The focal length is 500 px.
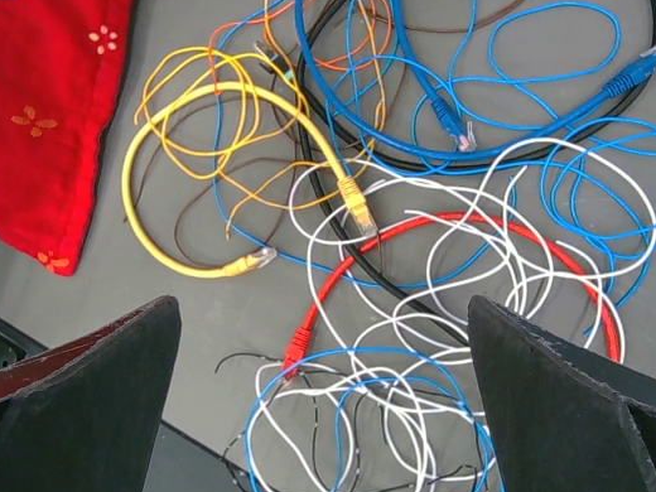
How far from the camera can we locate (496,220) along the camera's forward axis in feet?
1.07

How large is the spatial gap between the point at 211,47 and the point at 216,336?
23.6 centimetres

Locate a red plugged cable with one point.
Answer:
(348, 264)

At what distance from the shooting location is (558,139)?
312 millimetres

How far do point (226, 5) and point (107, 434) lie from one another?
0.40 metres

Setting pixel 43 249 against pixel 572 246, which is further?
pixel 43 249

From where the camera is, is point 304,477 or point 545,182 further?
point 304,477

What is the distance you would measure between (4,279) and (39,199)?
0.10 m

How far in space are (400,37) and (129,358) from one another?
1.037 ft

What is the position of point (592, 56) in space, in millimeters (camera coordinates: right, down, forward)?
(177, -127, 324)

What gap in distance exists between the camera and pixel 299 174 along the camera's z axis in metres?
0.38

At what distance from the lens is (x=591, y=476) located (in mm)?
80

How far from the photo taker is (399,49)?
1.194ft

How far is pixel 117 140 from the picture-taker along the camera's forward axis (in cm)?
43.3

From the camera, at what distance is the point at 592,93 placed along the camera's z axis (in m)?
0.32

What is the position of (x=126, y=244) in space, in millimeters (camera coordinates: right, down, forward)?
(-171, -2, 422)

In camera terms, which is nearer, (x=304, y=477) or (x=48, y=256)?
(x=304, y=477)

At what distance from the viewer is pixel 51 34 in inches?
15.52

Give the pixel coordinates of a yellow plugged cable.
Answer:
(141,234)
